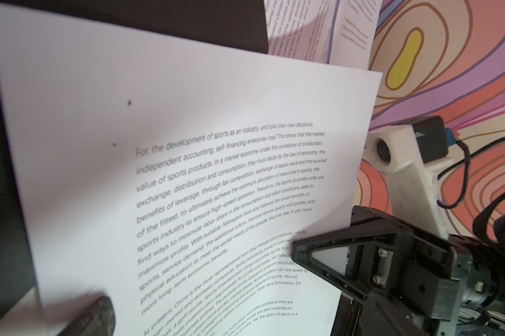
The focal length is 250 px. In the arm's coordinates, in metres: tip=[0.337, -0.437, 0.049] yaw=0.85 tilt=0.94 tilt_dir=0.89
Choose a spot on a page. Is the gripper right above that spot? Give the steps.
Page: at (184, 134)
Going straight down, the gripper lands at: (164, 266)
Offset right in the picture ≈ 0.018 m
Offset up in the picture ≈ 0.053 m
Picture right, in the arm's axes = (cos(yaw), sin(yaw)) = (cos(0.85), sin(0.85)) = (0.660, 0.751)
Picture up, in the arm's axes = (-sin(yaw), cos(yaw)) = (-0.751, 0.660)
Move = offset right × picture right + offset up × picture up = 0.018 × (0.660, 0.751) + 0.053 × (-0.751, 0.660) = (-0.028, 0.048) m
Goal = tip + move = (0.337, -0.437) + (-0.028, 0.048) = (0.309, -0.389) m
Length of the move = √((-0.028)² + 0.048²) = 0.056 m
Lined up (within 0.02 m)? 0.056 ≥ 0.02, so no
